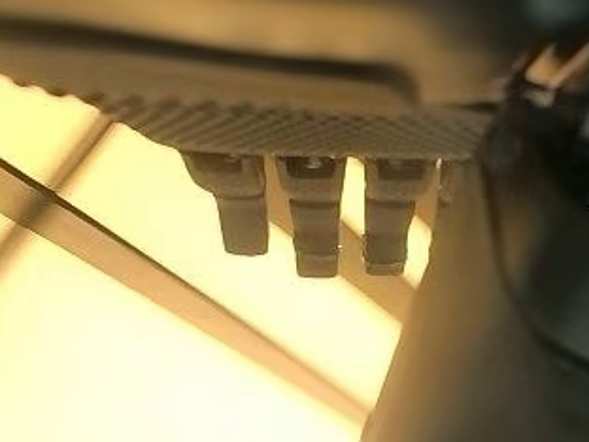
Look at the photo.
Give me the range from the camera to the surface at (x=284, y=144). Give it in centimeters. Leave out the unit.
8.5
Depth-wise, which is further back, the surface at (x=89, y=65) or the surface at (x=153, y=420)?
surface at (x=153, y=420)
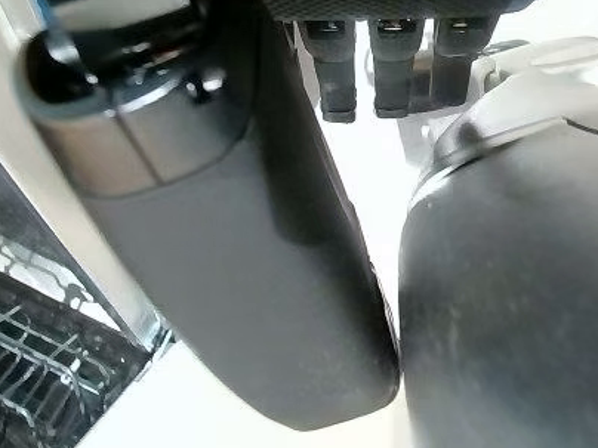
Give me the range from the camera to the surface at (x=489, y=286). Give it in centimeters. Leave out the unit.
6.2
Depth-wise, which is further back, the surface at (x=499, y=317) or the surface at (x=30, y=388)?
surface at (x=30, y=388)
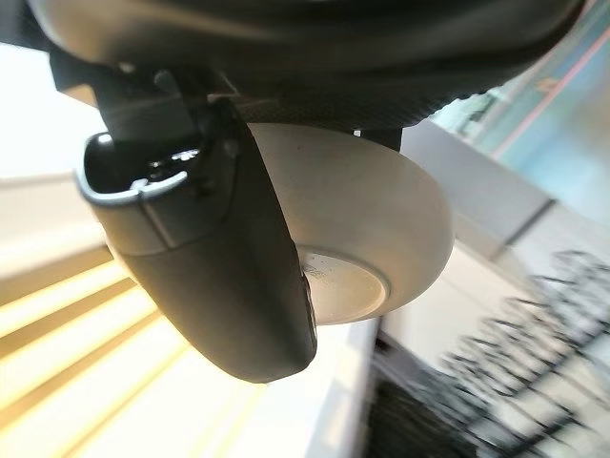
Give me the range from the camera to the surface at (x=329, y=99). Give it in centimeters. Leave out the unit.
6.3
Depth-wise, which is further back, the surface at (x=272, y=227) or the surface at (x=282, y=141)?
surface at (x=282, y=141)
